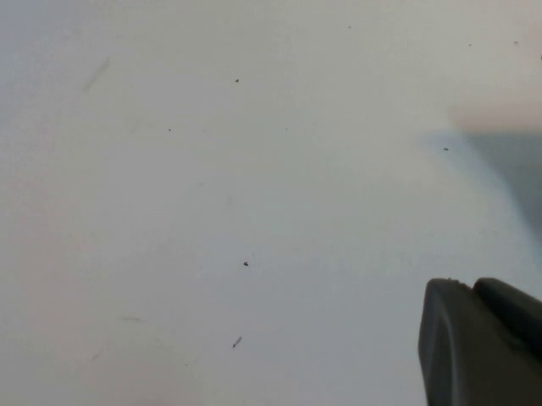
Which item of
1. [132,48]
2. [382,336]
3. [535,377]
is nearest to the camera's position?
[535,377]

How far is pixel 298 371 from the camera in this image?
9.48 inches

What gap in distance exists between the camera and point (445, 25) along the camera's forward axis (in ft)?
1.593

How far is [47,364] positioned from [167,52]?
0.333 metres

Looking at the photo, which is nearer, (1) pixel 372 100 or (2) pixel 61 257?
(2) pixel 61 257

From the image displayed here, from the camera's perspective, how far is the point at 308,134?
0.378 m

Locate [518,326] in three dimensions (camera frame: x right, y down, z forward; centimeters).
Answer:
(4.3, 2.0, 8.9)

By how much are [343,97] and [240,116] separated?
8.4cm

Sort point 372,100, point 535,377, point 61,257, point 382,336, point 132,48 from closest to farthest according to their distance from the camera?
point 535,377, point 382,336, point 61,257, point 372,100, point 132,48

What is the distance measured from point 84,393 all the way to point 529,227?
0.253 meters

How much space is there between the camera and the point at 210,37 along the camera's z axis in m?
0.514

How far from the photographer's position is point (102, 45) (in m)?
0.522

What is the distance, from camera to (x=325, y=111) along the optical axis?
40.0 cm

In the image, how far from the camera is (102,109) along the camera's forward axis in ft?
1.412

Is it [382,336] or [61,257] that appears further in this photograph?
[61,257]

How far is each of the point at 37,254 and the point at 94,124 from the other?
0.139 meters

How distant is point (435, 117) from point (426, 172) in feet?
0.217

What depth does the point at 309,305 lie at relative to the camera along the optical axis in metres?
0.267

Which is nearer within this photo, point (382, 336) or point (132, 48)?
point (382, 336)

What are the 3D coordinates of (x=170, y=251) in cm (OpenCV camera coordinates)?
(-5.8, 2.5, 30.4)

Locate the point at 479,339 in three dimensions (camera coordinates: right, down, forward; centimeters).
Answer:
(3.4, 2.1, 8.2)

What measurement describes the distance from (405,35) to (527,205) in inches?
9.38

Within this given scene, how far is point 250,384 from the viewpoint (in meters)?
0.238
